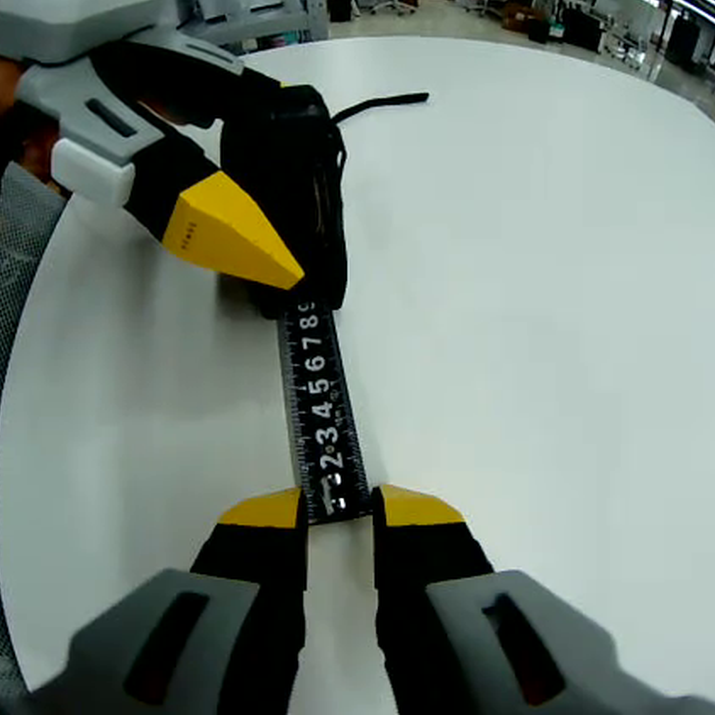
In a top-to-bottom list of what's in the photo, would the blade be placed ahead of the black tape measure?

no

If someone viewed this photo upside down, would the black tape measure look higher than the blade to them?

no

